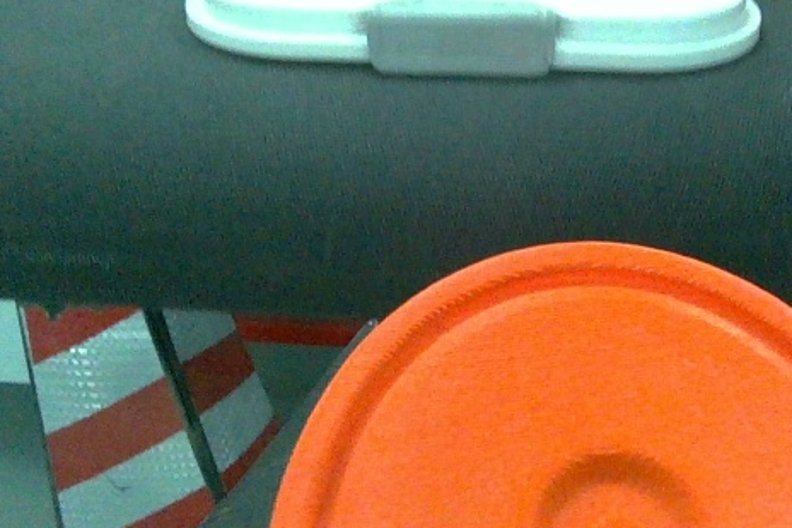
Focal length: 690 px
The grey latch at (419,36) and the lid at (577,416): which one is nearer to the camera? -> The lid
In the real world, how long is the grey latch at (419,36)? Measure in inches. -> 2.6 inches
The grey latch at (419,36) — how wide is it in reality? Measure in inches. -> 1.0 inches
What's the distance between the grey latch at (419,36) and the lid at (577,416)? Measure in inches. -> 7.8 inches
